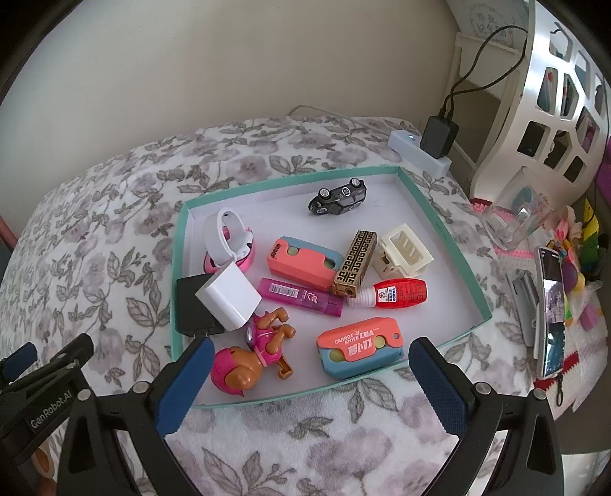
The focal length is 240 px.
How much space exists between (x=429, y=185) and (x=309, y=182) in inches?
7.64

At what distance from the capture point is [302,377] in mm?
185

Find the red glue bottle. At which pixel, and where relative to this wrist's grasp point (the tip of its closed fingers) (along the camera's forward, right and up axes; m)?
(397, 294), offset (0.071, 0.078, 0.014)

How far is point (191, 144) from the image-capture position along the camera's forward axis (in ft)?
1.284

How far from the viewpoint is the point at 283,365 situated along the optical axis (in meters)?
0.182

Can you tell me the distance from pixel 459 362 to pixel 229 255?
243 mm

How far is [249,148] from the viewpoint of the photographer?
0.363 meters

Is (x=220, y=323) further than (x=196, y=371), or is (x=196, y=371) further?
(x=220, y=323)

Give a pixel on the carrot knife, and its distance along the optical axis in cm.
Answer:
(359, 353), 17.4 cm

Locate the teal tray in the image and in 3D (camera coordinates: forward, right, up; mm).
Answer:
(451, 244), at (229, 159, 27)

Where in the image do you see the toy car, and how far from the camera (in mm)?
(340, 198), 253 mm

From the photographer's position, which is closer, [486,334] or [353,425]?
[353,425]

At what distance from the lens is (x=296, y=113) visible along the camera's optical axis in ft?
1.488

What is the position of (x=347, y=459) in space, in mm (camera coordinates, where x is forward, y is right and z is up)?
(146, 32, -159)

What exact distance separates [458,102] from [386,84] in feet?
0.645

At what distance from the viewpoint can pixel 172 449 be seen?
14.1cm

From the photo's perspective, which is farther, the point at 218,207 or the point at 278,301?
the point at 218,207

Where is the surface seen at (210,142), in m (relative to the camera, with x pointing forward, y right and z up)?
(0.388, -0.198, 0.252)

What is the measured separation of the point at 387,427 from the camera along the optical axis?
15.9 cm

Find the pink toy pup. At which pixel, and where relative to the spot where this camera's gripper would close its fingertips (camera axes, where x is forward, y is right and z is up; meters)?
(252, 355), offset (0.039, -0.045, -0.030)

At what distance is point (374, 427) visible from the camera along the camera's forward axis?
6.32 inches

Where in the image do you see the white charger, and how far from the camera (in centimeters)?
(229, 298), 17.4 centimeters

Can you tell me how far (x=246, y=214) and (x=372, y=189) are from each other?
0.559 ft
